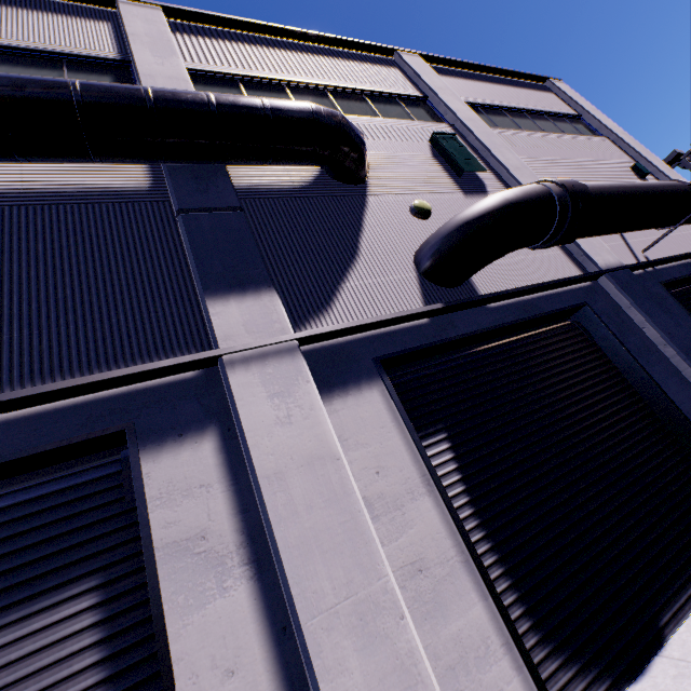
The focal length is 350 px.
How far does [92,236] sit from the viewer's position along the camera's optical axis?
469cm

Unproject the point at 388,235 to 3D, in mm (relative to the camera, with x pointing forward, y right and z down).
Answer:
(6441, 795, -2043)

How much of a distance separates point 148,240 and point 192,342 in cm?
184

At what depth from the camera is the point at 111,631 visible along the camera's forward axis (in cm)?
297

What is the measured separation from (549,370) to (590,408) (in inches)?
34.4

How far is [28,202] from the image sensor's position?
4.71 m

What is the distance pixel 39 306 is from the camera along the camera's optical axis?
13.1 feet

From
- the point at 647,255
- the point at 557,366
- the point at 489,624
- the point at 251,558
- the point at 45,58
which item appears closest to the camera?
the point at 251,558

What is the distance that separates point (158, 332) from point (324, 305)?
2225 mm

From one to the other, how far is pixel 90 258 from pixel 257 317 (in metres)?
2.33

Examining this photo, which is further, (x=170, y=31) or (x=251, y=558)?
(x=170, y=31)

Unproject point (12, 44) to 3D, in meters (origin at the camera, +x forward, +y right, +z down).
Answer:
(6.46, -6.23, -5.62)

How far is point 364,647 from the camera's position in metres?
2.97

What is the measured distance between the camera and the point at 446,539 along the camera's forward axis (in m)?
3.84

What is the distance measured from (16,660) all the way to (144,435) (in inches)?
72.9

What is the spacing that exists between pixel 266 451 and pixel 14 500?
7.71 feet

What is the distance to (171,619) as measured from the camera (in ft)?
9.52

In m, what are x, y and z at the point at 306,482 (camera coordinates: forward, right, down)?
(3.56, -0.41, 1.41)

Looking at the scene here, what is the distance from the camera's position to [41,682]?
8.93 feet

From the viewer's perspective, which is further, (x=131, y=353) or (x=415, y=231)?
(x=415, y=231)

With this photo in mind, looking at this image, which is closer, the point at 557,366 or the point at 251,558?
the point at 251,558

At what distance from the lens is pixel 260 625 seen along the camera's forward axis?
3031mm

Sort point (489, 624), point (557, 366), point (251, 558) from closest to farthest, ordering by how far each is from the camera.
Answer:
1. point (251, 558)
2. point (489, 624)
3. point (557, 366)
